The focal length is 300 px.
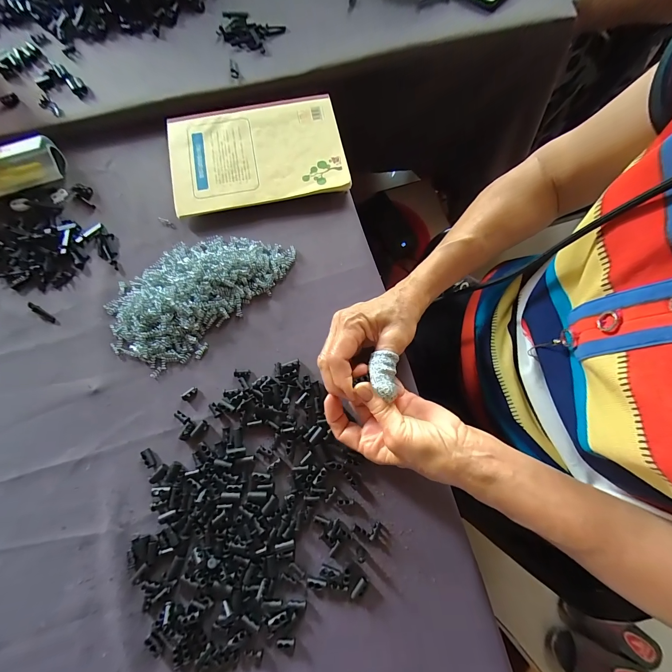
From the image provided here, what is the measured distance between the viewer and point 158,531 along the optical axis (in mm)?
283

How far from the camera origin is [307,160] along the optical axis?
0.364m

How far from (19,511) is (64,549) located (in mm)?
61

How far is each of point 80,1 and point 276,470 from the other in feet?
2.153

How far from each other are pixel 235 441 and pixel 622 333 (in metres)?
0.326

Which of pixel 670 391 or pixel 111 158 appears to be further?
pixel 111 158

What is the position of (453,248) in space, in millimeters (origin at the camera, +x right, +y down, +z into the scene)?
(118, -87, 302)

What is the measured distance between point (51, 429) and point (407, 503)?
36.8 centimetres

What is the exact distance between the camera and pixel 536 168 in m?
0.308

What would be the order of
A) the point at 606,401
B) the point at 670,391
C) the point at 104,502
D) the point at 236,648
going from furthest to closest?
the point at 104,502
the point at 236,648
the point at 606,401
the point at 670,391

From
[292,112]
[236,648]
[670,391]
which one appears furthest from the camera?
[292,112]

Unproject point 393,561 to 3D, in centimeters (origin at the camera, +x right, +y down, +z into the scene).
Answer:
(5.3, 21.0, 28.0)

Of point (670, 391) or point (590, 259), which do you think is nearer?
point (670, 391)

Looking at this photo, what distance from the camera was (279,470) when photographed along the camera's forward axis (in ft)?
0.972

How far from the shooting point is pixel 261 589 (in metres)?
0.270

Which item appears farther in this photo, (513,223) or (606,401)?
(513,223)

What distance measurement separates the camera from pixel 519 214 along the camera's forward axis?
1.013 feet

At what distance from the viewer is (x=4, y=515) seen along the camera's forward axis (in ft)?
0.964

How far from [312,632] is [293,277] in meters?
0.339

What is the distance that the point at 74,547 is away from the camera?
0.286 metres

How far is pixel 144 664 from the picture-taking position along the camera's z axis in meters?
0.263

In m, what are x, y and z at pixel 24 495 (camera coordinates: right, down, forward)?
(-0.307, 0.157, 0.297)

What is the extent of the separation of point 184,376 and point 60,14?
1.747 feet
